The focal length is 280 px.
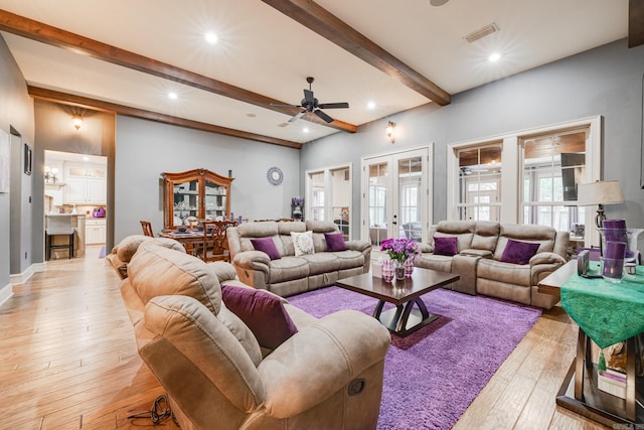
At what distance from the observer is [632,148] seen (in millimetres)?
3260

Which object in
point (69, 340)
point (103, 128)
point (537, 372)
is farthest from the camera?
point (103, 128)

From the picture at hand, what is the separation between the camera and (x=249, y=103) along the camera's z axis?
4.96m

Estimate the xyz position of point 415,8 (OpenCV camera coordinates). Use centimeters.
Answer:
(94, -208, 282)

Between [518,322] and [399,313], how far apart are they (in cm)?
121

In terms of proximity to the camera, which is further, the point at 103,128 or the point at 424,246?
the point at 103,128

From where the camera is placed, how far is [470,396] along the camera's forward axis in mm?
1681

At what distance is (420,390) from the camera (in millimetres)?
1731

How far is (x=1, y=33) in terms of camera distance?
3240 mm

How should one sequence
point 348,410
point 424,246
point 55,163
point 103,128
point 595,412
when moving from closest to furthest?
point 348,410 → point 595,412 → point 424,246 → point 103,128 → point 55,163

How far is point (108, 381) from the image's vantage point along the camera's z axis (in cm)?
186

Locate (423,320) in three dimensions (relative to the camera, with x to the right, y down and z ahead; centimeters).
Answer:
(97, 102, 269)

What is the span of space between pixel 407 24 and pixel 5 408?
14.7ft

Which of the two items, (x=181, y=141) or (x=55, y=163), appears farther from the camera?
(x=55, y=163)

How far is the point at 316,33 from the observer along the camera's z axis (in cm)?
315

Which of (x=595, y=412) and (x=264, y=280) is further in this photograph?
(x=264, y=280)

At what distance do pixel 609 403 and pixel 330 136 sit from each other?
6.62 meters

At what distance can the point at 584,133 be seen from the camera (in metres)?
3.72

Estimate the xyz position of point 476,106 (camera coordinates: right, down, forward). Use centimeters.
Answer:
(253, -178, 458)

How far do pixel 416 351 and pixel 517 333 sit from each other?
1.08 metres

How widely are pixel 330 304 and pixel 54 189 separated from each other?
9.23 metres

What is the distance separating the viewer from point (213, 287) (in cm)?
103

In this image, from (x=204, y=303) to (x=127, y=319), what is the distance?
2556 mm
